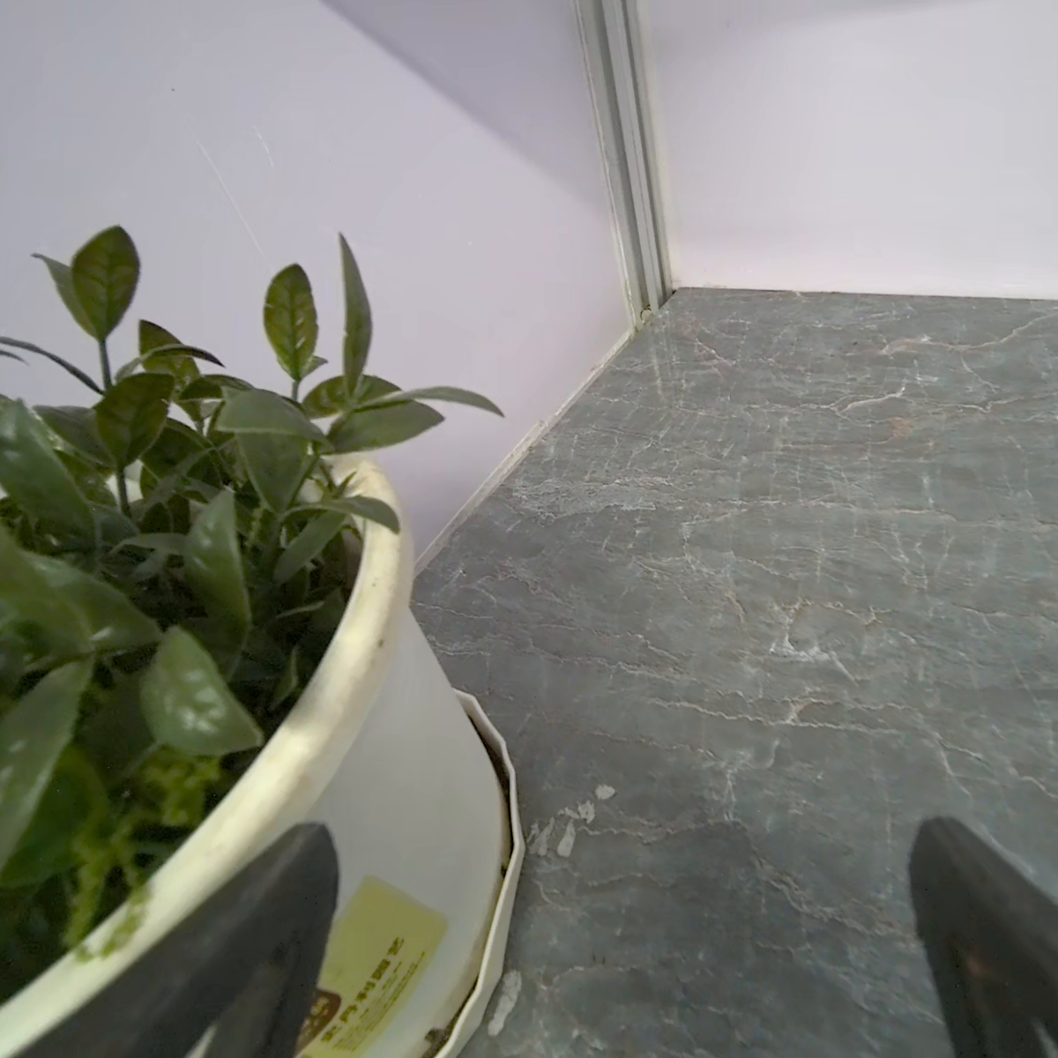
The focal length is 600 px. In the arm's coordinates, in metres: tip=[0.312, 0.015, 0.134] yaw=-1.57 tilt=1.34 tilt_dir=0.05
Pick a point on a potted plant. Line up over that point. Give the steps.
Potted plant: pixel (103, 674)
Spot straight below the gripper: (684, 1052)
Gap right in the picture ≈ -0.076 m
Gap up in the picture ≈ 0.019 m
Picture right, in the arm's axes = (cos(yaw), sin(yaw)) = (cos(-1.57), sin(-1.57)) = (0.001, -1.000)
Picture up, in the arm's axes = (-sin(yaw), cos(yaw)) = (1.000, 0.001)
Move = gap right × picture right + gap up × picture up = -0.076 × (0.001, -1.000) + 0.019 × (1.000, 0.001) = (0.019, 0.076) m
New position = tip + move = (0.312, 0.015) + (0.019, 0.076) = (0.331, 0.091) m
Length of the move = √(0.019² + 0.076²) = 0.078 m
Already lined up (within 0.02 m)? 0.078 ≥ 0.02, so no
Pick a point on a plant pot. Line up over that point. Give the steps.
Plant pot: pixel (385, 762)
Spot straight below the gripper: (684, 1052)
Gap right in the picture ≈ -0.053 m
Gap up in the picture ≈ 0.030 m
Picture right, in the arm's axes = (cos(yaw), sin(yaw)) = (cos(-1.57), sin(-1.57)) = (0.001, -1.000)
Picture up, in the arm's axes = (-sin(yaw), cos(yaw)) = (1.000, 0.001)
Move = gap right × picture right + gap up × picture up = -0.053 × (0.001, -1.000) + 0.030 × (1.000, 0.001) = (0.030, 0.053) m
New position = tip + move = (0.312, 0.015) + (0.030, 0.053) = (0.342, 0.068) m
Length of the move = √(0.030² + 0.053²) = 0.061 m
Already lined up (within 0.02 m)? 0.061 ≥ 0.02, so no
